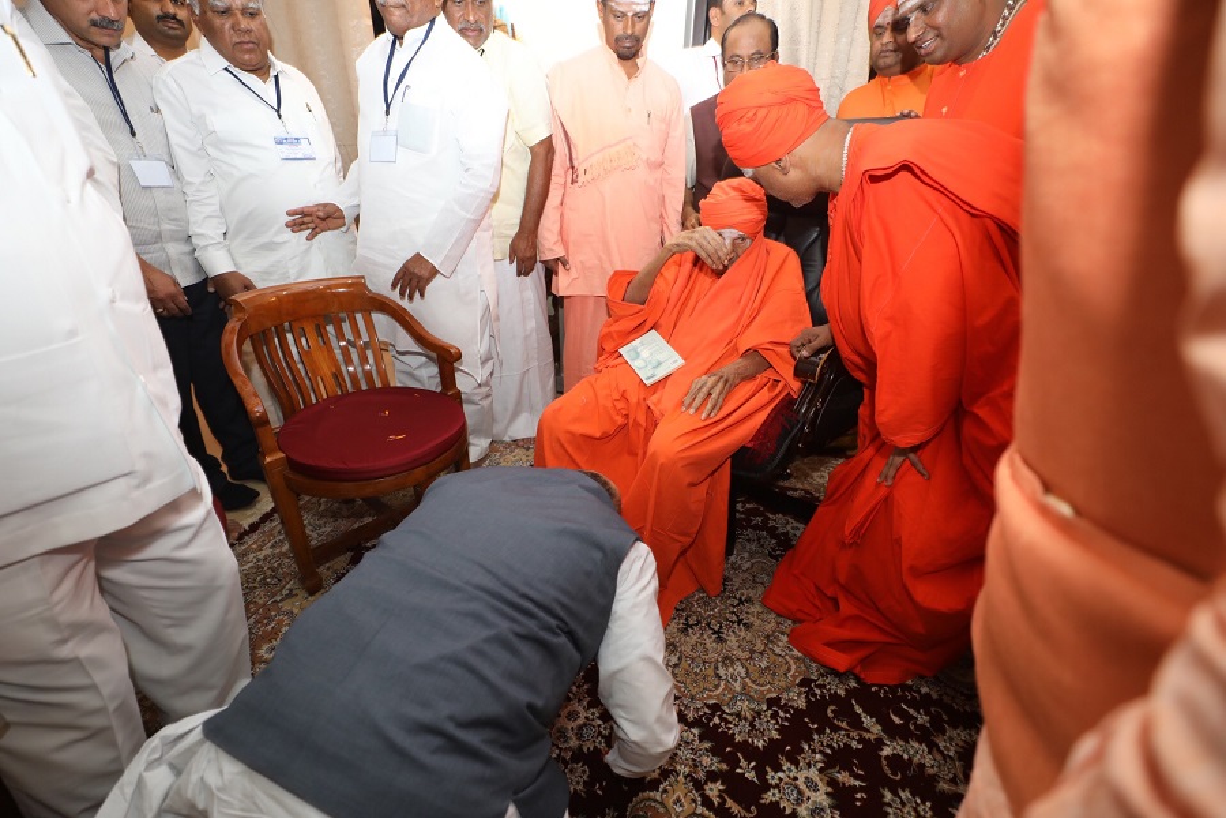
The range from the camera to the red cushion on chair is 1.87 meters.
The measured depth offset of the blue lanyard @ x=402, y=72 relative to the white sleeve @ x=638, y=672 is 0.99 meters.
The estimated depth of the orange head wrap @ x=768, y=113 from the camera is 1.62 meters.
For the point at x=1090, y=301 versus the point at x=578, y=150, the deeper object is the point at x=578, y=150.
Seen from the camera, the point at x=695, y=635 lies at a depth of 1.78 meters.
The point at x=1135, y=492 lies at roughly 0.54 meters from the camera.
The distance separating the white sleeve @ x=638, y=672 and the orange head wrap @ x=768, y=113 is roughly 1.26 meters.
